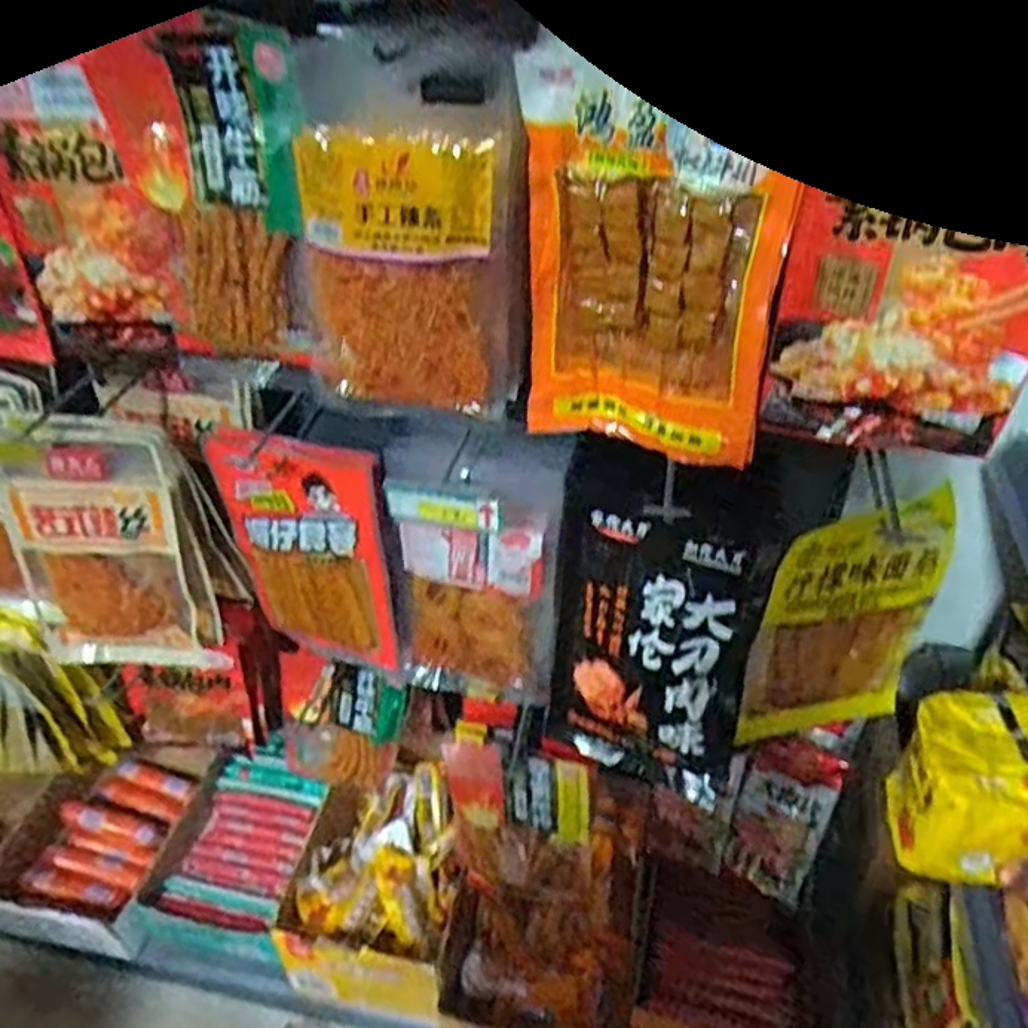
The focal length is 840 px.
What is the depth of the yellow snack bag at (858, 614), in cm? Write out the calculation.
Opposite edges: (947, 482), (736, 745)
True size ≈ 28.6 cm
Size in the image = √((947 − 736)² + (745 − 482)²) = 337 px
Depth = focal length × true size ÷ size in the image = 840 × 28.6 ÷ 337 = 71.3 cm
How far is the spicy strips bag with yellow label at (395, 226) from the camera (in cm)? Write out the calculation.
Opposite edges: (414, 52), (414, 407)
True size ≈ 23.1 cm
Size in the image = 407 − 52 = 355 px
Depth = focal length × true size ÷ size in the image = 840 × 23.1 ÷ 355 = 54.7 cm
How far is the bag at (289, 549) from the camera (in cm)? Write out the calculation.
Opposite edges: (207, 434), (400, 669)
True size ≈ 27.9 cm
Size in the image = √((400 − 207)² + (669 − 434)²) = 304 px
Depth = focal length × true size ÷ size in the image = 840 × 27.9 ÷ 304 = 77.1 cm
